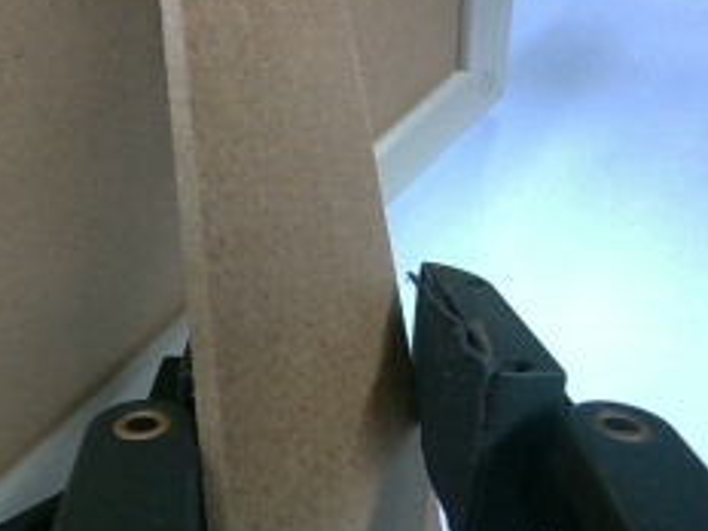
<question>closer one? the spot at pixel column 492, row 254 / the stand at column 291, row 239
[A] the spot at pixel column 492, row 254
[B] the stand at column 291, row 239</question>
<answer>[B] the stand at column 291, row 239</answer>
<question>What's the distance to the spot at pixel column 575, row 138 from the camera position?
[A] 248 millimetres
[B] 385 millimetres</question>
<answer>[A] 248 millimetres</answer>
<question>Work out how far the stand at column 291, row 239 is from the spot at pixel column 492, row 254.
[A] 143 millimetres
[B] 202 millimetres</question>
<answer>[A] 143 millimetres</answer>
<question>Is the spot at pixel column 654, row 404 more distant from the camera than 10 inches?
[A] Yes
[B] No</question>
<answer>[B] No</answer>
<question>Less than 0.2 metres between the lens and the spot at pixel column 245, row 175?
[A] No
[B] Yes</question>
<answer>[B] Yes</answer>
